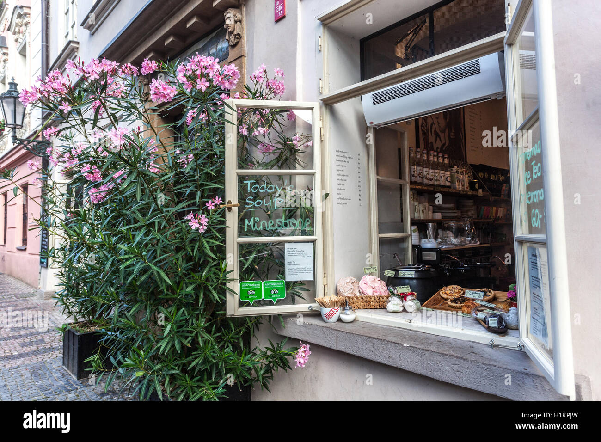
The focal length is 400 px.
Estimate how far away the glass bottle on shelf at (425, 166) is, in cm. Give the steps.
Edges: (424, 149), (426, 184)
Physical span ≈ 39.3 cm
Apparent span = √((426 − 424)² + (184 − 149)²) = 35 px
Distance from the camera = focal length × physical span ÷ apparent span = 400 × 39.3 ÷ 35 = 449.1 cm
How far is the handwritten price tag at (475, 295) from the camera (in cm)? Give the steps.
Edges: (464, 293), (483, 296)
Physical span ≈ 14.4 cm
Apparent span = √((483 − 464)² + (296 − 293)²) = 19 px
Distance from the camera = focal length × physical span ÷ apparent span = 400 × 14.4 ÷ 19 = 303.2 cm
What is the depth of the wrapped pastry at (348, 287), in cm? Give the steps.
Edges: (336, 286), (359, 286)
Physical span ≈ 17.5 cm
Apparent span = 359 − 336 = 23 px
Distance from the camera = focal length × physical span ÷ apparent span = 400 × 17.5 ÷ 23 = 304.3 cm
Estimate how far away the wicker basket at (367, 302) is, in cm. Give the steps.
Edges: (345, 298), (389, 296)
Physical span ≈ 32.9 cm
Apparent span = √((389 − 345)² + (298 − 296)²) = 44 px
Distance from the camera = focal length × physical span ÷ apparent span = 400 × 32.9 ÷ 44 = 299.1 cm
